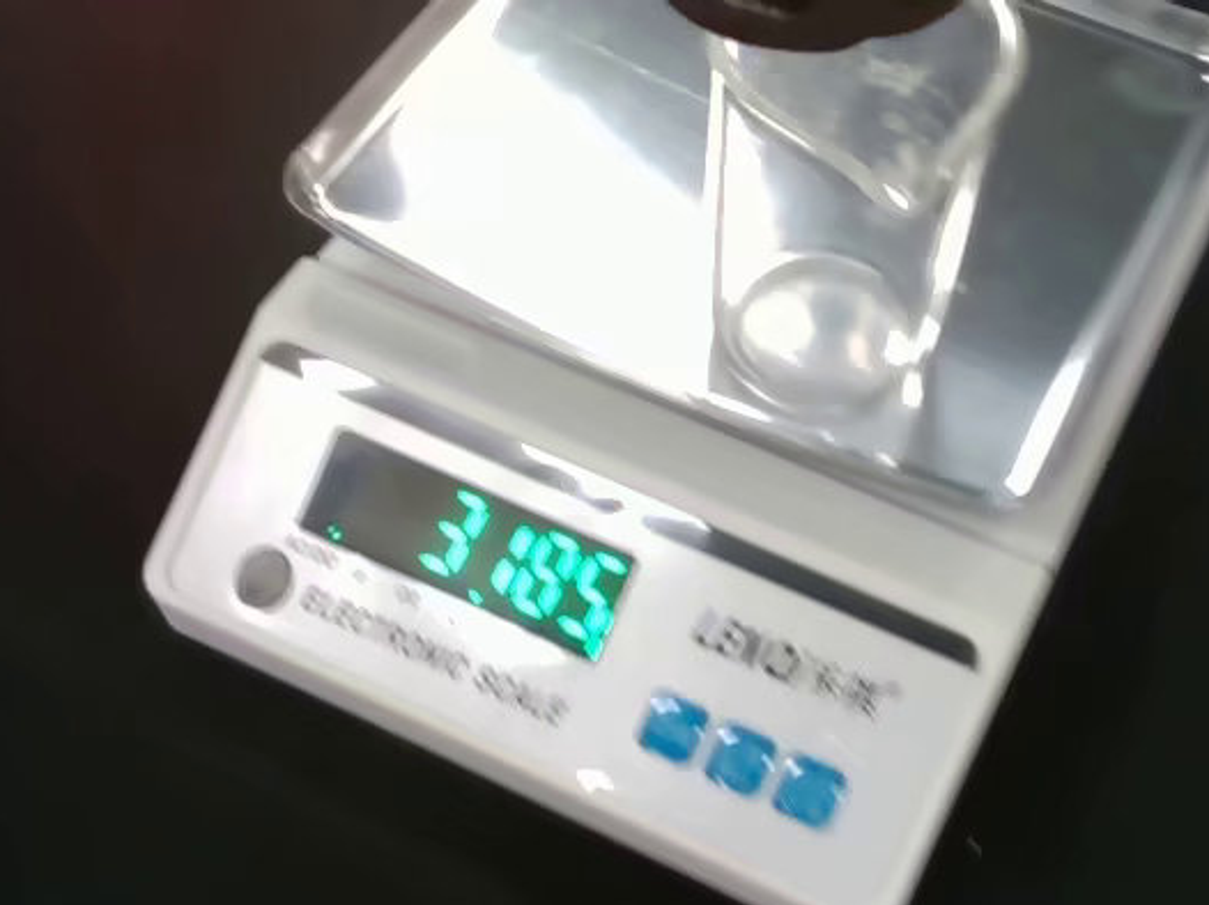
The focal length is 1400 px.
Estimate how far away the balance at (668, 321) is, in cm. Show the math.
Real size ≈ 19.3 cm
Endpoints: (295, 153), (1083, 508)
Size in the image = √((1083 - 295)² + (508 - 153)²) = 864 px
Distance from the camera = focal length × real size / size in the image = 1400 × 19.3 / 864 = 31.3 cm
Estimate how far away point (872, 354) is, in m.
0.316
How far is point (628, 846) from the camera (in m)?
0.321
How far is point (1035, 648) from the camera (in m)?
0.351
